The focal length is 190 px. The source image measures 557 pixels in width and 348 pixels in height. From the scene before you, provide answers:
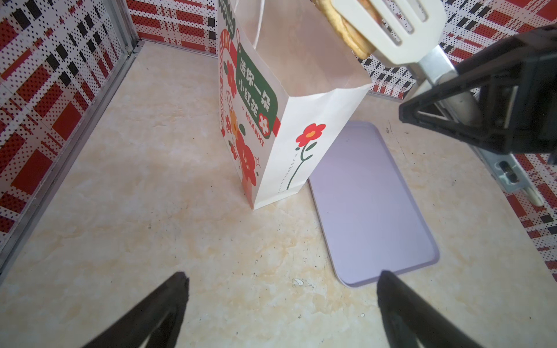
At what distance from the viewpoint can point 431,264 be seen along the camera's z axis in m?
0.415

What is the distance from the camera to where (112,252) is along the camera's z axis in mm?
302

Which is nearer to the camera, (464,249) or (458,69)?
(458,69)

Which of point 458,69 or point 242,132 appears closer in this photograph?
point 458,69

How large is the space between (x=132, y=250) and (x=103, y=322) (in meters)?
0.087

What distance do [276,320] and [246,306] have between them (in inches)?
2.12

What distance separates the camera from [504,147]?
143 mm

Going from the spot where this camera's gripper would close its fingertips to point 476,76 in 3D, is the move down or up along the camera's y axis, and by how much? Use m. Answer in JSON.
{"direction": "up", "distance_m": 0.113}

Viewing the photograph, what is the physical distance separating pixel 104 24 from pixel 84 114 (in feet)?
0.703

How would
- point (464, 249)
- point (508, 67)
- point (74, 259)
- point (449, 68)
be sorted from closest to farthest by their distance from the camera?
point (508, 67)
point (449, 68)
point (74, 259)
point (464, 249)

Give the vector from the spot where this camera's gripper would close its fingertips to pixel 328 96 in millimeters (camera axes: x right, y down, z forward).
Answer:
(45, -119, 94)

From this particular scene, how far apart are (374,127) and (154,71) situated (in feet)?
2.028

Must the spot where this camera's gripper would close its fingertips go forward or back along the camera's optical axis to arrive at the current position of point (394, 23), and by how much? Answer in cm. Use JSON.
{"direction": "forward", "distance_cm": 5.7}

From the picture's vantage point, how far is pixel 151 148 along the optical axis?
15.59 inches

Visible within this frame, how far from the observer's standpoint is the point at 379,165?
1.723ft

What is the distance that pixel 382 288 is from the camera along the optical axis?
0.088 meters

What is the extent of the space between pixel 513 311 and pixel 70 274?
833 mm

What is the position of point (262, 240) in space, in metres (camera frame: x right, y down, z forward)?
(-0.038, 0.120, 0.366)

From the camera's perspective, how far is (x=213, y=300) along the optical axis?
30.5cm

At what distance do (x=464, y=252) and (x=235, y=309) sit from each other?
0.534 meters

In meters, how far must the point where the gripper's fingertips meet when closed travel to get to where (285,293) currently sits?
0.280

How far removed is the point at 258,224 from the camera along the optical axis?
1.242 feet

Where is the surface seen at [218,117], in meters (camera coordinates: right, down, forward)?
(-0.156, -0.124, 0.475)

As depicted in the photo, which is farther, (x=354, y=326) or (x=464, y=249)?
(x=464, y=249)

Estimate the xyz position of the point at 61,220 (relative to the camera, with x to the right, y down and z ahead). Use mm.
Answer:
(-345, 71, 304)

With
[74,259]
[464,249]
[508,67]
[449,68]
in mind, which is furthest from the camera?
[464,249]

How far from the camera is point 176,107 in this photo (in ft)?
1.504
